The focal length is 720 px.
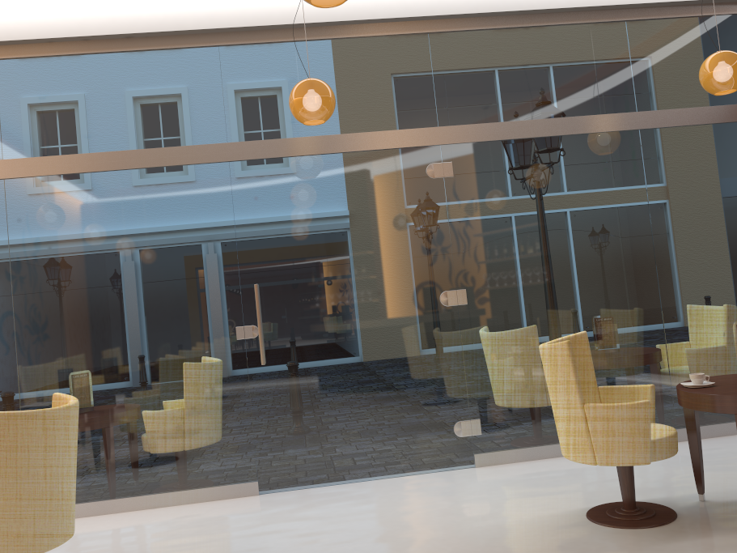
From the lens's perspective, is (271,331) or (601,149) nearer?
(271,331)

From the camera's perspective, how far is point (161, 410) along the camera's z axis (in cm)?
528

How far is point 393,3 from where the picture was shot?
5532 mm

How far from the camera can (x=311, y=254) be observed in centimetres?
545

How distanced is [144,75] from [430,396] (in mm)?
3260

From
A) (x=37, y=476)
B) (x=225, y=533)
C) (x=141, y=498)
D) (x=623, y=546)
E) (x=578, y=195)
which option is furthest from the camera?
(x=578, y=195)

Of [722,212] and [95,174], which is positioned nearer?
[95,174]

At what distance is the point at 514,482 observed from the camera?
495 cm

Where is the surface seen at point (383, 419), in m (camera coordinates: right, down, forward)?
(0.11, 1.08, 5.45)

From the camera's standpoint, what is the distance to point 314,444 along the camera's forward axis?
5.38 m

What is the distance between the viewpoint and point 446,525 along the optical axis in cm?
419

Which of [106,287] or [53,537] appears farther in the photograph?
[106,287]

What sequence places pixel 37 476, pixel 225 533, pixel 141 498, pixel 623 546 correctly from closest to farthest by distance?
pixel 37 476, pixel 623 546, pixel 225 533, pixel 141 498

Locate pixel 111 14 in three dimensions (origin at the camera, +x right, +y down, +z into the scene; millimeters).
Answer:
(-1917, -1954, 5300)

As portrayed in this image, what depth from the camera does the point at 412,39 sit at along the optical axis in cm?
563

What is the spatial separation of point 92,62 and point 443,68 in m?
2.68

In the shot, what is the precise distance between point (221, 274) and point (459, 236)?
1.85 meters

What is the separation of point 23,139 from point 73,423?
9.04ft

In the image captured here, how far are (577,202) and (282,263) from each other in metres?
2.37

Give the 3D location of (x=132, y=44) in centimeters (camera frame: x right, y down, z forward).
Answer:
(-179, -175, 538)

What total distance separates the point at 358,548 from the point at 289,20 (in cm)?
379

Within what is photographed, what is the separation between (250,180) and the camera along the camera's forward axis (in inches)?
214

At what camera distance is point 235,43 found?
5.47 metres
